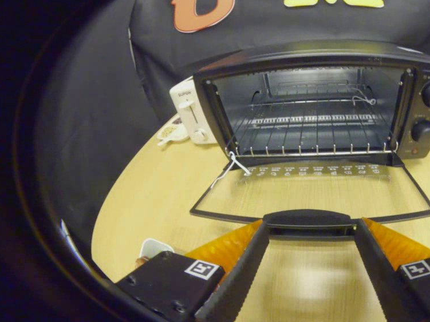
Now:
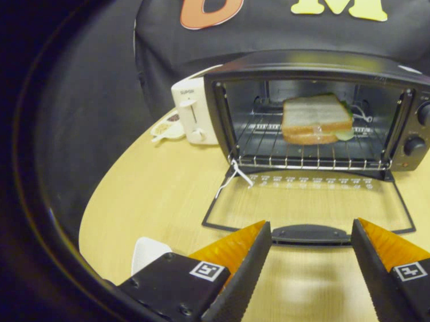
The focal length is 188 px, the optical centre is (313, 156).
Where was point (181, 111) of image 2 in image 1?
[182, 112]
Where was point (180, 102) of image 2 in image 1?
[178, 104]
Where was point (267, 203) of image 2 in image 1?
[269, 194]
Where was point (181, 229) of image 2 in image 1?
[186, 229]
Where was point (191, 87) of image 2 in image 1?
[188, 88]
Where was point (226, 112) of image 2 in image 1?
[219, 107]
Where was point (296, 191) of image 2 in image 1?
[298, 181]
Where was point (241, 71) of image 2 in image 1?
[229, 65]
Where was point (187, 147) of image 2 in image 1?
[191, 148]
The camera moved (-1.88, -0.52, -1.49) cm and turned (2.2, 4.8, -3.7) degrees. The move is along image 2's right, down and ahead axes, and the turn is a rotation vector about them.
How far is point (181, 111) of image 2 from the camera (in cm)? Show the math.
Same point in image 1: (182, 112)
Lens distortion: too large to triangulate
Estimated depth ≈ 28.5 cm
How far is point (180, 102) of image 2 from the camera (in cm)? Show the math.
Same point in image 1: (178, 104)
Lens distortion: too large to triangulate
Estimated depth ≈ 27.1 cm
